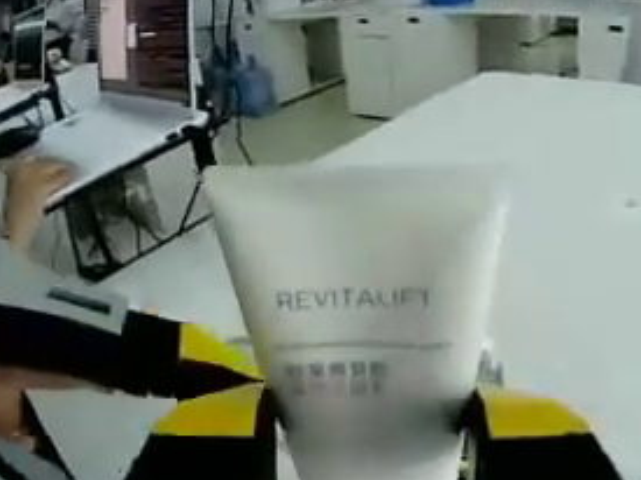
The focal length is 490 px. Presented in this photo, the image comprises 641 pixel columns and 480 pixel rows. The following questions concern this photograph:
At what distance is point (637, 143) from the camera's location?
648 mm

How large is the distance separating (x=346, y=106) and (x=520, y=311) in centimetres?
336.5

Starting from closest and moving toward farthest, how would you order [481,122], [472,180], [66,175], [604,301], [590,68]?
[472,180], [604,301], [66,175], [481,122], [590,68]

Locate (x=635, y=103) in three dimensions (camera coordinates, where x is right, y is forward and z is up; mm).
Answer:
(620, 797, 256)

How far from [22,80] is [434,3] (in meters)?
2.328

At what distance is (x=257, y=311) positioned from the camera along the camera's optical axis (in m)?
0.106

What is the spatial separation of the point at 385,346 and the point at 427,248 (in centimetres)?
2.3

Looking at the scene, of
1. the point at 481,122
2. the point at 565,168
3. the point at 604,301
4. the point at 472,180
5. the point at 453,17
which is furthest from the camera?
the point at 453,17

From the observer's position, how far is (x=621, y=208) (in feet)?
1.659

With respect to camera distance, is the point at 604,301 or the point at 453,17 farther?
the point at 453,17

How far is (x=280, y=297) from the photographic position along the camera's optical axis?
0.102 m

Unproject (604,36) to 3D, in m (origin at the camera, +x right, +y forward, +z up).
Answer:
(1.300, 1.834, 0.916)

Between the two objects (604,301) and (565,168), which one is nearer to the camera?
(604,301)

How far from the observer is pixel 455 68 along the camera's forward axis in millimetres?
2615

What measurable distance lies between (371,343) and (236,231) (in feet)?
0.120

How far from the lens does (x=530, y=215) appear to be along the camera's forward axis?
53.9cm

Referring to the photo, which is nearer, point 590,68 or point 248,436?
point 248,436

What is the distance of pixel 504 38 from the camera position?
2973 millimetres

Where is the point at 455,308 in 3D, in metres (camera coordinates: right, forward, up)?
(0.027, 0.098, -0.015)

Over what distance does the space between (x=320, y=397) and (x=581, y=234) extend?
1.553 feet

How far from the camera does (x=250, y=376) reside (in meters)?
0.183

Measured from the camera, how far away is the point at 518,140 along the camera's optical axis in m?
0.734

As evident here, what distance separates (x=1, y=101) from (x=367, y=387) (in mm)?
1644
